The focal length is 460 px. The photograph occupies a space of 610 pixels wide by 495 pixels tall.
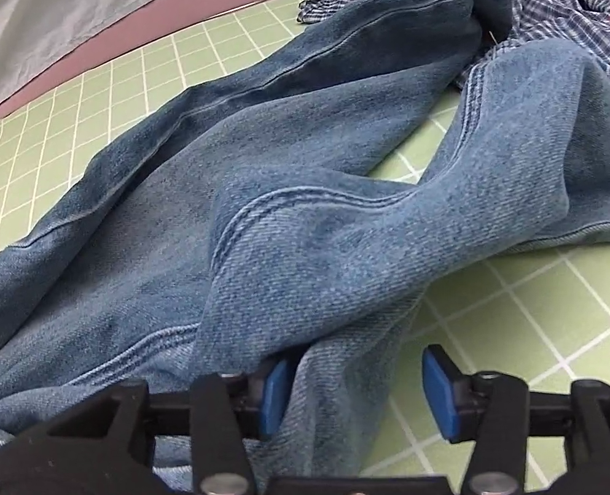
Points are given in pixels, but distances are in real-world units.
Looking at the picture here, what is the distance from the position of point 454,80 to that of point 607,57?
11.5cm

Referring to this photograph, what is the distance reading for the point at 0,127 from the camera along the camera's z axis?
1.419ft

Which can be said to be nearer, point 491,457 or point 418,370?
point 491,457

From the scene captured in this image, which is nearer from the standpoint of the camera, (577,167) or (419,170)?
(577,167)

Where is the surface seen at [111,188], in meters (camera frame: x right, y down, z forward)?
(-0.112, -0.033, 0.244)

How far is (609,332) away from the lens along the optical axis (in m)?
0.17

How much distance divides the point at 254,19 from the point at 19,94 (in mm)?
295

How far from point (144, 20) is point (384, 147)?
37.1 cm

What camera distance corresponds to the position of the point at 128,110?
37.7cm

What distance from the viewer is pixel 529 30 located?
27.8 cm

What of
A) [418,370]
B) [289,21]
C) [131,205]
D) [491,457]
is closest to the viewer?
[491,457]

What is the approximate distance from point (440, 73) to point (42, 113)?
407mm

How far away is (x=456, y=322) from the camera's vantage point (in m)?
0.20

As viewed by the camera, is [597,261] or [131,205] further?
[131,205]

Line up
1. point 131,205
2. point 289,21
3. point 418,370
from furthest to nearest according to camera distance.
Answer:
point 289,21 → point 131,205 → point 418,370

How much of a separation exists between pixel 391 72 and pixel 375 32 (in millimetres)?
33

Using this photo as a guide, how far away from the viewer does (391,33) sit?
26.3 cm

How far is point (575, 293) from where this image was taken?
0.19 metres

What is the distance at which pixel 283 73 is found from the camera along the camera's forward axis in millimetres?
270

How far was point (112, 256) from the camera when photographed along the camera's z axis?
0.22 m

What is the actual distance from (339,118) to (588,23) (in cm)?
20.9

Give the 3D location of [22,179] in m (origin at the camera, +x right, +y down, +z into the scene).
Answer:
(-0.255, -0.058, 0.349)

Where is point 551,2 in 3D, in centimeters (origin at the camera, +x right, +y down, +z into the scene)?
(19.7, -20.4, 29.6)
